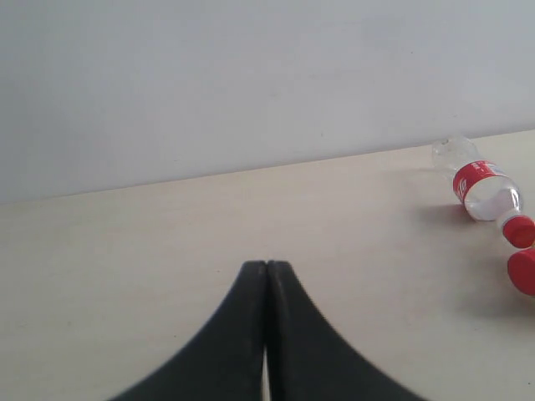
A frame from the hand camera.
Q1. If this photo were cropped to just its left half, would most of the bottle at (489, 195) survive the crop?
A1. no

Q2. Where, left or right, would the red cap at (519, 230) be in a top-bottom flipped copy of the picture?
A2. right

